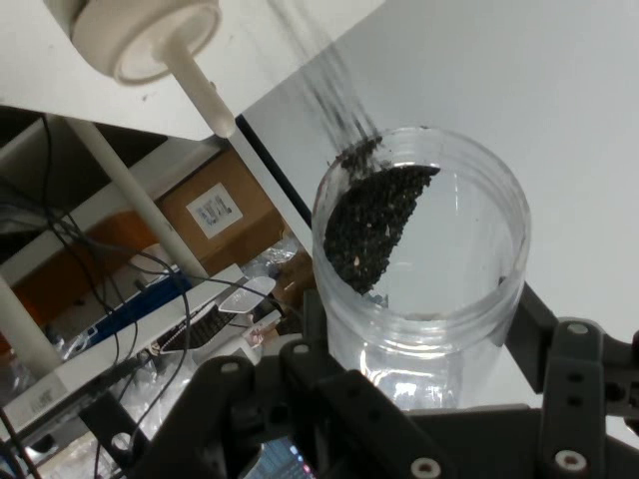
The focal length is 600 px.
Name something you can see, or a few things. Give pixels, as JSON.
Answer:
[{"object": "cup", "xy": [424, 250]}, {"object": "dark grains", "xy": [368, 224]}]

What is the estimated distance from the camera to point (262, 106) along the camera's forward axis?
1189 millimetres

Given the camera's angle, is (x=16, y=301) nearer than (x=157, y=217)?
Yes

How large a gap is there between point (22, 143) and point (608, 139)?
1149mm

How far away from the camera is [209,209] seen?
140.8cm

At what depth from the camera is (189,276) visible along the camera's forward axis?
1185 mm

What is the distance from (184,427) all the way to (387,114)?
1.07m

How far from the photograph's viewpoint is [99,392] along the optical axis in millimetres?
837

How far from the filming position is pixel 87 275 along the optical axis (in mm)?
1287

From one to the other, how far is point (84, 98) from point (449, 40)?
0.73 meters

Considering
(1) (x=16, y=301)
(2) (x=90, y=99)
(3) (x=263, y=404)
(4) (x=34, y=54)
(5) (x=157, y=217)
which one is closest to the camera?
(3) (x=263, y=404)

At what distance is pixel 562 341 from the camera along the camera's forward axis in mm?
142

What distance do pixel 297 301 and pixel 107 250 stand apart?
67.3cm

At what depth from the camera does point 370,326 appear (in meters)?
0.16

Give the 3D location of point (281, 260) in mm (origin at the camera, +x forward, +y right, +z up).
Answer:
(1556, -102, -57)

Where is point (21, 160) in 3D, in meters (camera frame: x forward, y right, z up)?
(1.333, -0.653, 0.173)

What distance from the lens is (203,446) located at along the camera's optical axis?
0.11m

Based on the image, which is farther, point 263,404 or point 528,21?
point 528,21
